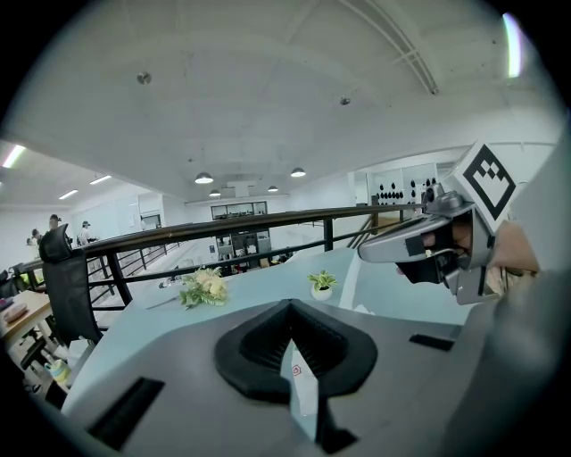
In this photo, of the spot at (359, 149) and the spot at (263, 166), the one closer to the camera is the spot at (359, 149).
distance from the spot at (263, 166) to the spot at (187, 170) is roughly 3.06m
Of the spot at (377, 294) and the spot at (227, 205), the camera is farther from the spot at (227, 205).
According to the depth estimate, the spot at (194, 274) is 0.43m from the camera.
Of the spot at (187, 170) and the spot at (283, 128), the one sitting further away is the spot at (187, 170).
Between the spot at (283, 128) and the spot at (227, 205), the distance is 4.42m.
